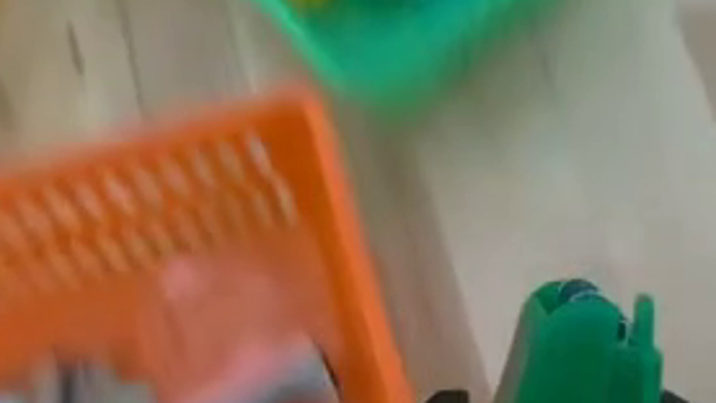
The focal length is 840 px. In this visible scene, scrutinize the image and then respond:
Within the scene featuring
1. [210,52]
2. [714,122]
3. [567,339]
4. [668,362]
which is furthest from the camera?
[210,52]

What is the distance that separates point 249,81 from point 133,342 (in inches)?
3.36

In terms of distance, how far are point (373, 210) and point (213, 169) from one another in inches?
2.04

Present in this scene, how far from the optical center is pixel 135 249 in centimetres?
24.0

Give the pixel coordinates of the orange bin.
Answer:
(14,388)

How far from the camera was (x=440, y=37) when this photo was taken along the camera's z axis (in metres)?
0.20

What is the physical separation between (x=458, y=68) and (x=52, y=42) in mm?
128

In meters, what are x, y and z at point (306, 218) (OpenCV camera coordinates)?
(-0.014, 0.005, 0.244)

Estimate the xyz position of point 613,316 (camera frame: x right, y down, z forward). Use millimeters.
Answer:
(28, 13, 89)

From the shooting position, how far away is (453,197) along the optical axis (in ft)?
0.80

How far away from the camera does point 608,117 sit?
245mm

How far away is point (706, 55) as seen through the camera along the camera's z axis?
24.6cm

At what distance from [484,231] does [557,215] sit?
21 millimetres

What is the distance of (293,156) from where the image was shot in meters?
0.21

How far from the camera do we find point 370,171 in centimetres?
25.1

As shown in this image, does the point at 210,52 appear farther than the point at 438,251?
Yes

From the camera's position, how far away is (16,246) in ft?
0.74

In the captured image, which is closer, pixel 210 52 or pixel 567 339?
pixel 567 339
